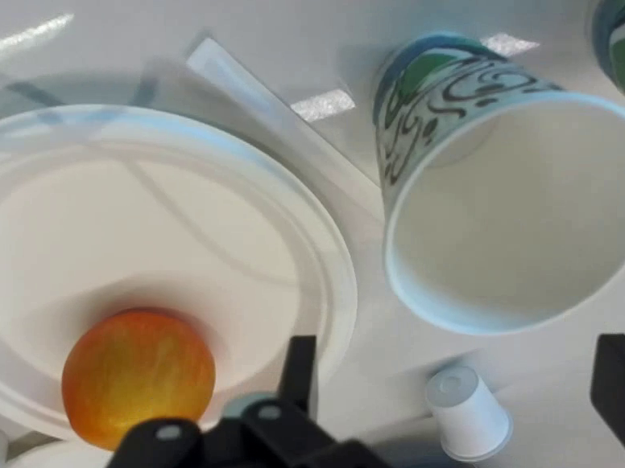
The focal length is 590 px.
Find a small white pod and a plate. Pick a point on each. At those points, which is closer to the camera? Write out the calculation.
Small white pod: pixel (471, 414), depth ≈ 36.6 cm
Plate: pixel (33, 217), depth ≈ 27.8 cm
Compare the depths: 27.8 < 36.6
Answer: plate
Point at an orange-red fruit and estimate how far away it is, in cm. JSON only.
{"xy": [138, 378], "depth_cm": 28.8}
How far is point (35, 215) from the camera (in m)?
0.278
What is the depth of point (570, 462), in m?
0.474
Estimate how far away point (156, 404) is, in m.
0.291
